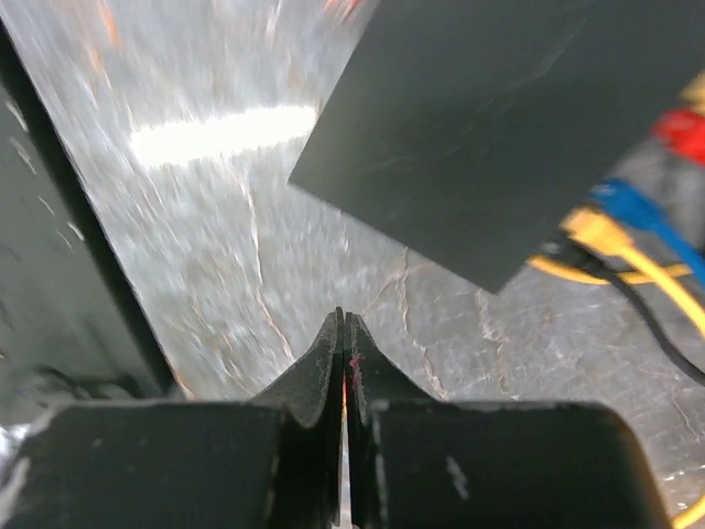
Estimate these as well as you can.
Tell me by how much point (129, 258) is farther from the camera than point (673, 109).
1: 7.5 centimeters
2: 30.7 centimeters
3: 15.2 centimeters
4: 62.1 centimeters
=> 1
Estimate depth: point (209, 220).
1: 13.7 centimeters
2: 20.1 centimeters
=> 2
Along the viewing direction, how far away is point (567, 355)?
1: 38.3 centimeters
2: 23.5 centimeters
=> 2
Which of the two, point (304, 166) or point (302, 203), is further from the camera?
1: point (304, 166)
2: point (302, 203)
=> 2
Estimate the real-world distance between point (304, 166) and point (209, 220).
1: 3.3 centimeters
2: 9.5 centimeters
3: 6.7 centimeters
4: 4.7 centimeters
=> 3
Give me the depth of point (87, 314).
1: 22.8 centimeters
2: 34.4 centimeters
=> 1
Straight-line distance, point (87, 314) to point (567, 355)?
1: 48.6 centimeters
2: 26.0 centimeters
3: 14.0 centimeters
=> 2
